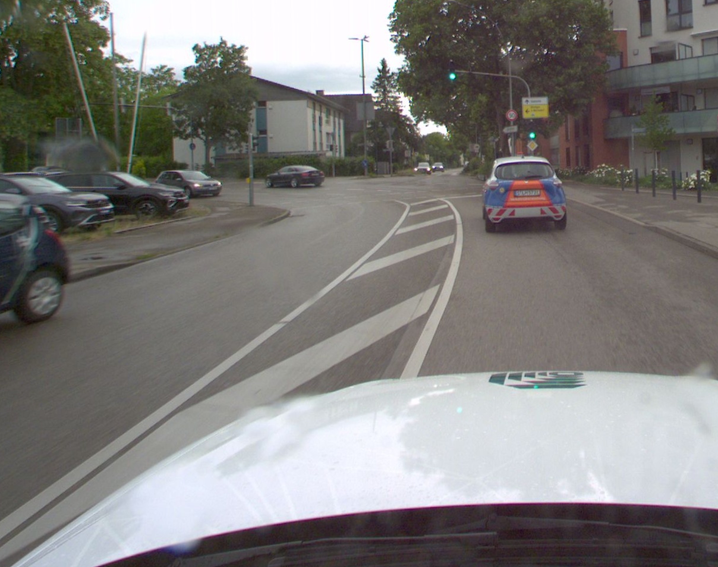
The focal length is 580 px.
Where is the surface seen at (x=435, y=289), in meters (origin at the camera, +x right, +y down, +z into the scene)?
(0.94, 0.09, 7.05)

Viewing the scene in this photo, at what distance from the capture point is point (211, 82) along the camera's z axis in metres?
54.2

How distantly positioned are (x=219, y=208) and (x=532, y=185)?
16.8 metres

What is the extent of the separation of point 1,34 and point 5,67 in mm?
4388

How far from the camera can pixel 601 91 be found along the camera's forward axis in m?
32.1

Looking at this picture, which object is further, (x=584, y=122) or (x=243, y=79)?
(x=243, y=79)

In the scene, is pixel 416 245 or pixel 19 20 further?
pixel 19 20

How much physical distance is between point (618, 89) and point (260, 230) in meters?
24.3

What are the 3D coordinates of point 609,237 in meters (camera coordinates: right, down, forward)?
(4.54, -0.69, 9.97)

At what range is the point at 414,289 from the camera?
23.3 feet

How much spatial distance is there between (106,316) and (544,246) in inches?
238

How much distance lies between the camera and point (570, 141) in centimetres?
4047

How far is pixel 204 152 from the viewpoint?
62.4 meters

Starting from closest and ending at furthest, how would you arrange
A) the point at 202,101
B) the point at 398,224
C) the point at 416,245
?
the point at 416,245 → the point at 398,224 → the point at 202,101

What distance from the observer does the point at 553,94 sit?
28.2m

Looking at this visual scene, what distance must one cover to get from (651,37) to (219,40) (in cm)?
3887

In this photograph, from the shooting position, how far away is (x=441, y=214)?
16239mm

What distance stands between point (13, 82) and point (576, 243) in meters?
36.1

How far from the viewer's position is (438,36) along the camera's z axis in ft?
99.3

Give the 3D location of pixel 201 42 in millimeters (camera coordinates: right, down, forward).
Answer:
(-13684, -21222, 54486)

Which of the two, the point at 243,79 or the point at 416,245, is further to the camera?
the point at 243,79

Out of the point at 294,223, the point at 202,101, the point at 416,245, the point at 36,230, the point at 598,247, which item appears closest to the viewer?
the point at 36,230

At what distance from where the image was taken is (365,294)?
7.26 metres
